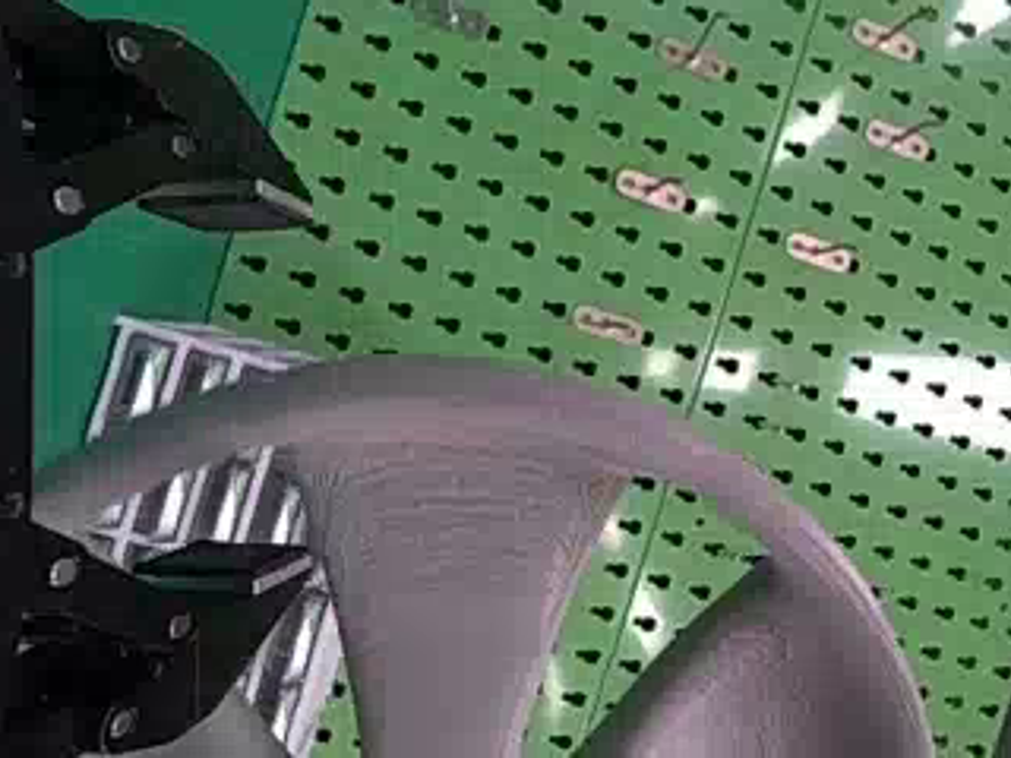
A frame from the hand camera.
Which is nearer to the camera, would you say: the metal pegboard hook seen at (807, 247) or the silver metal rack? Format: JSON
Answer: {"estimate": "silver metal rack"}
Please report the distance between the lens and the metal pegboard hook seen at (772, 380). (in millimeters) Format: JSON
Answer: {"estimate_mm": 758}
